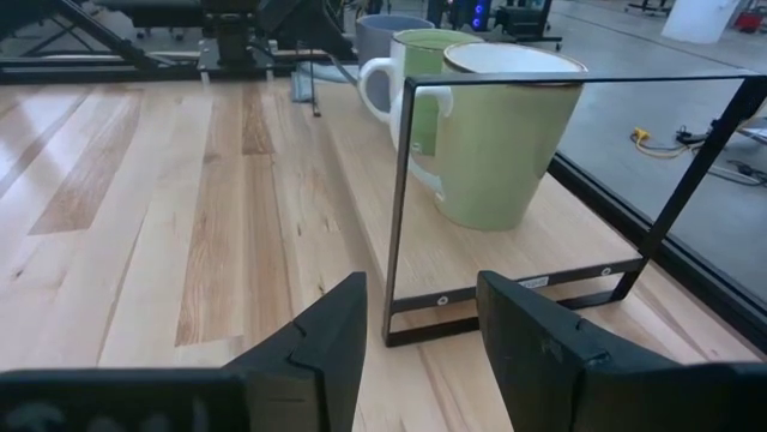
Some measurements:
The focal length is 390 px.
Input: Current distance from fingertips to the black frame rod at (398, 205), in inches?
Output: 3.8 in
